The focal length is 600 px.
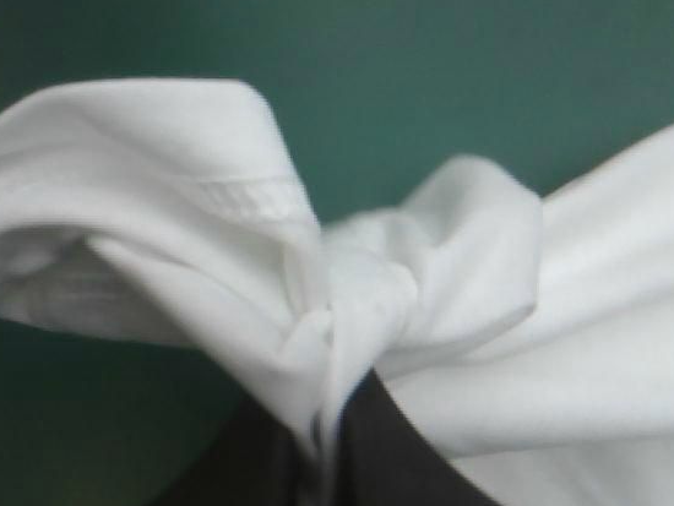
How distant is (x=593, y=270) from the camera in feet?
0.587

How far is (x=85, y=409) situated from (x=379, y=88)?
154mm

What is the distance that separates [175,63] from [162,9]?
2.0 centimetres

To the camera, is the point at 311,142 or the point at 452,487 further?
the point at 311,142

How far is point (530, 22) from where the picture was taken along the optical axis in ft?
0.706

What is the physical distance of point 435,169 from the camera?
0.699ft

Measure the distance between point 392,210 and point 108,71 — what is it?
0.114 meters

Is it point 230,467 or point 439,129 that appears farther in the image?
point 439,129

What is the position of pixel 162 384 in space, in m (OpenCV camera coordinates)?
(-0.061, 0.046, 0.213)

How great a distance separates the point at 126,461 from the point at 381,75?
163 mm

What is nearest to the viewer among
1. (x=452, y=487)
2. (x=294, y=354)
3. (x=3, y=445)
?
(x=452, y=487)

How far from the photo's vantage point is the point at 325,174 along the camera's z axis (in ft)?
0.701

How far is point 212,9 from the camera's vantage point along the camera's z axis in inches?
8.43

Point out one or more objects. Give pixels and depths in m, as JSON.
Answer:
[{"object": "T-shirt", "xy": [169, 251], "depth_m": 0.113}]

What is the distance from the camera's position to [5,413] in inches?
8.37

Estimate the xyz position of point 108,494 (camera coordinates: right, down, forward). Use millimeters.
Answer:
(-80, 84, 213)

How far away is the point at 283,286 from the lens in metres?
0.114

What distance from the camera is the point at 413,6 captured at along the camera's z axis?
215 millimetres
